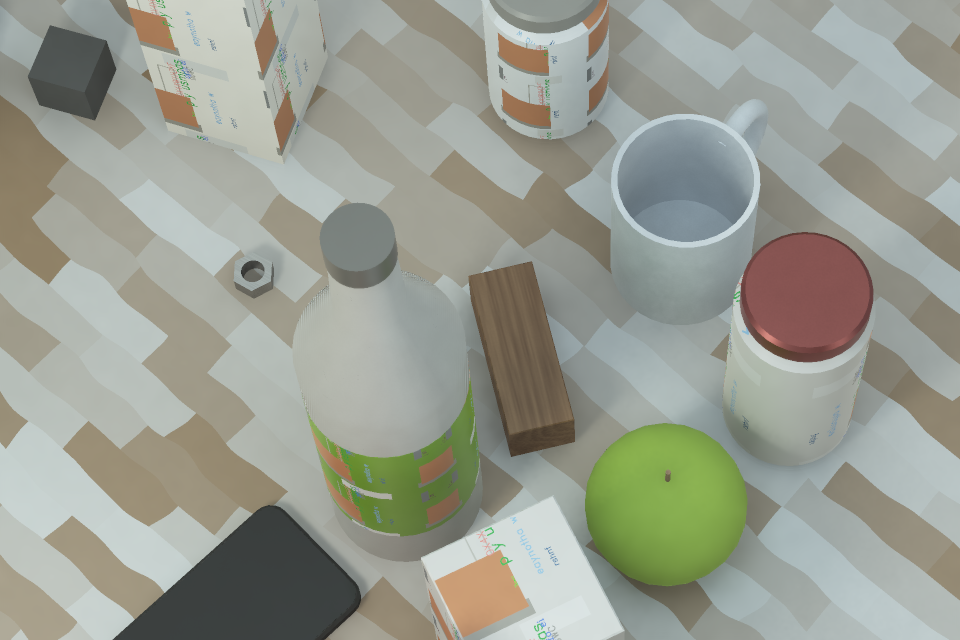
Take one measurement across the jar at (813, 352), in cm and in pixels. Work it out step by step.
Real size ≈ 6.3 cm
Endpoints: (730, 333), (863, 364)
Size in pixels = √((863 − 730)² + (364 − 333)²) = 137 px
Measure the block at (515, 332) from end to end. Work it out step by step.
Real size ≈ 9.3 cm
Endpoints: (499, 269), (545, 448)
Size in pixels = √((545 − 499)² + (448 − 269)²) = 185 px
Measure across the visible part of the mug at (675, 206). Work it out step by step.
Real size ≈ 7.0 cm
Endpoints: (611, 199), (755, 216)
Size in pixels = √((755 − 611)² + (216 − 199)²) = 145 px
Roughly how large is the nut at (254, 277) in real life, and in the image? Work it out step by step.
Real size ≈ 2.4 cm
Endpoints: (254, 252), (254, 297)
Size in pixels = 297 − 252 = 45 px
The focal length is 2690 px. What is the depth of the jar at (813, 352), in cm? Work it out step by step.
Depth = focal length × real size / size in pixels = 2690 × 6.3 / 137 = 123.7 cm
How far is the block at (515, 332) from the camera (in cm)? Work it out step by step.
Depth = focal length × real size / size in pixels = 2690 × 9.3 / 185 = 135.2 cm
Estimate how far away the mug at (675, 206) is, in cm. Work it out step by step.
Depth = focal length × real size / size in pixels = 2690 × 7.0 / 145 = 129.9 cm
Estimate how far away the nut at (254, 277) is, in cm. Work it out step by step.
Depth = focal length × real size / size in pixels = 2690 × 2.4 / 45 = 143.5 cm
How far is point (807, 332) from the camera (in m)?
1.209
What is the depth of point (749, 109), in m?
1.329
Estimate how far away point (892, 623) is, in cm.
130.9
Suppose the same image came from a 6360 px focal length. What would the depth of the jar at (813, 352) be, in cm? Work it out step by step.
Depth = focal length × real size / size in pixels = 6360 × 6.3 / 137 = 292.5 cm
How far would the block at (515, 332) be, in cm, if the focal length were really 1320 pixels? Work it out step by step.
Depth = focal length × real size / size in pixels = 1320 × 9.3 / 185 = 66.4 cm
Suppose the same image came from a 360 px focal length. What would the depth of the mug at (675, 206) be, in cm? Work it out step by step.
Depth = focal length × real size / size in pixels = 360 × 7.0 / 145 = 17.4 cm
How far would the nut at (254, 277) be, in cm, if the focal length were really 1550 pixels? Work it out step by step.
Depth = focal length × real size / size in pixels = 1550 × 2.4 / 45 = 82.7 cm
